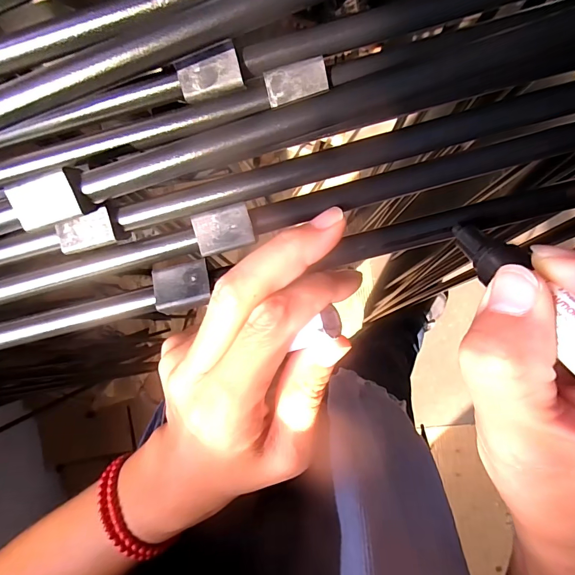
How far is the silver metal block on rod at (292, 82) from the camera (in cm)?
12.9
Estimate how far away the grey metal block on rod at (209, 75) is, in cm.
12.7
